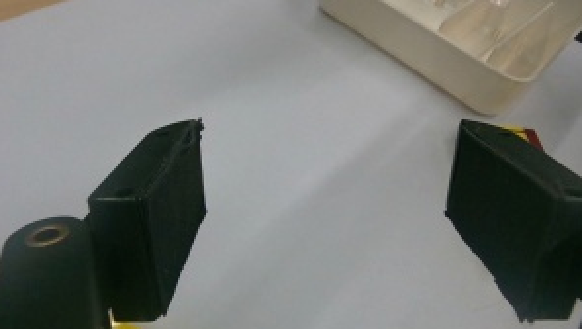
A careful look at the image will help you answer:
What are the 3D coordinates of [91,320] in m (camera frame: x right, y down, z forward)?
(-0.026, 0.020, 0.056)

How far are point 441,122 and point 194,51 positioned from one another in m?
0.219

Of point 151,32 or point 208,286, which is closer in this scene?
point 208,286

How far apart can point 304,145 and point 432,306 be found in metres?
0.141

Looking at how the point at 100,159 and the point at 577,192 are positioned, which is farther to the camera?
the point at 100,159

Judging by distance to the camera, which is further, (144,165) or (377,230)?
(377,230)

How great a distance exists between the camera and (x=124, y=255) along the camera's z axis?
0.249 feet

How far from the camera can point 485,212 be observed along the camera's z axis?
89 millimetres

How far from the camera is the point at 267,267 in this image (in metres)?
0.253

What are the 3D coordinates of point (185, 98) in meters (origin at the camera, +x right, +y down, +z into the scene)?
(-0.081, -0.050, 0.329)

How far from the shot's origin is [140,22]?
37.8cm

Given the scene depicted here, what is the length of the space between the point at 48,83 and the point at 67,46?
1.77 inches

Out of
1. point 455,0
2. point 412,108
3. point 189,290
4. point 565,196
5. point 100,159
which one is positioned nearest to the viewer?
point 565,196

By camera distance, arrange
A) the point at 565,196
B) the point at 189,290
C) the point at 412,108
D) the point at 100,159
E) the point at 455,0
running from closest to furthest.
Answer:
the point at 565,196, the point at 189,290, the point at 100,159, the point at 412,108, the point at 455,0

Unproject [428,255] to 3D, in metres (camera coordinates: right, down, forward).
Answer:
(0.090, 0.060, 0.277)

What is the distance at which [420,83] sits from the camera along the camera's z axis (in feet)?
1.275

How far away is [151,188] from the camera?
0.250 feet

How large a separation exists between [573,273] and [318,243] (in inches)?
7.90

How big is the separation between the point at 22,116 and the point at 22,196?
0.223 feet

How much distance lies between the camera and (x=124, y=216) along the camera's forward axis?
74mm

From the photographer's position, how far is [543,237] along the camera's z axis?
0.073 metres

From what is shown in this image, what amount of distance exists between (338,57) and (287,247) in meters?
0.203

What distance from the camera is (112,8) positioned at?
0.383 metres
